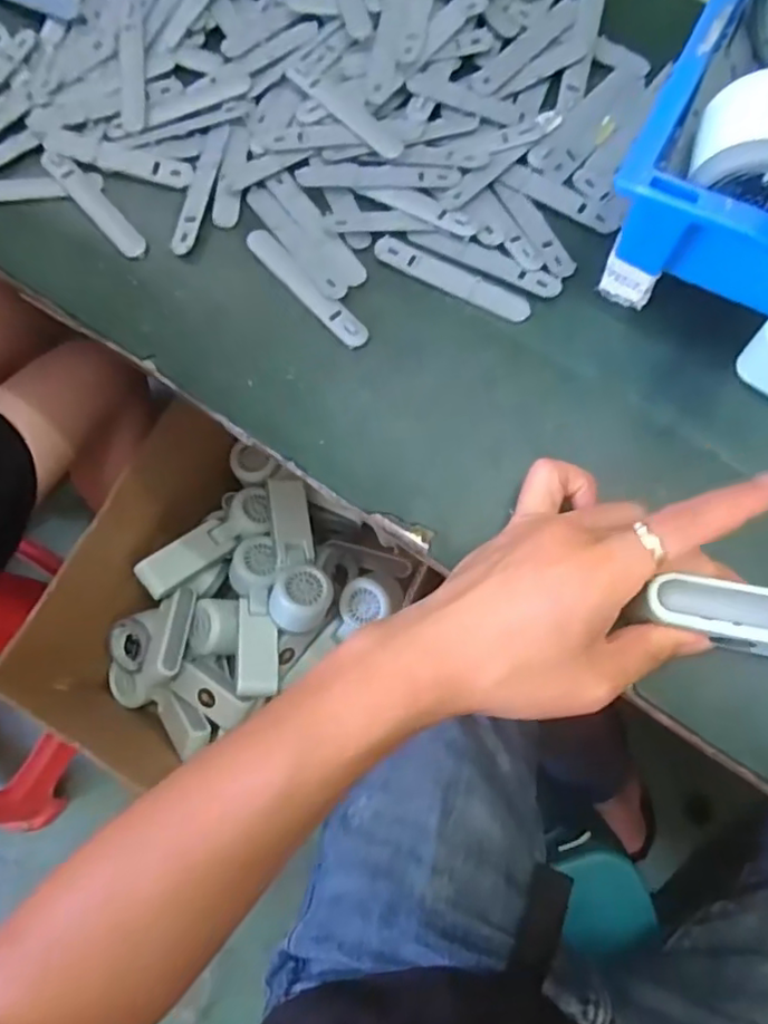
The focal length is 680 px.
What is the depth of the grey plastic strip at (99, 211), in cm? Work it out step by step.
Edge pixels: (46, 150), (143, 257)
True size ≈ 8.8 cm
Size in the image = √((143 - 46)² + (257 - 150)²) = 144 px
Distance from the camera = focal length × true size / size in the image = 680 × 8.8 / 144 = 41.6 cm
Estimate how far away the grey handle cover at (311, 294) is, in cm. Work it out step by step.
Edge pixels: (250, 233), (364, 345)
True size ≈ 9.2 cm
Size in the image = √((364 - 250)² + (345 - 233)²) = 160 px
Distance from the camera = focal length × true size / size in the image = 680 × 9.2 / 160 = 39.1 cm
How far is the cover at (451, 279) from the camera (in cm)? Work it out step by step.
Edge pixels: (375, 244), (529, 315)
True size ≈ 9.7 cm
Size in the image = √((529 - 375)² + (315 - 244)²) = 170 px
Distance from the camera = focal length × true size / size in the image = 680 × 9.7 / 170 = 38.8 cm
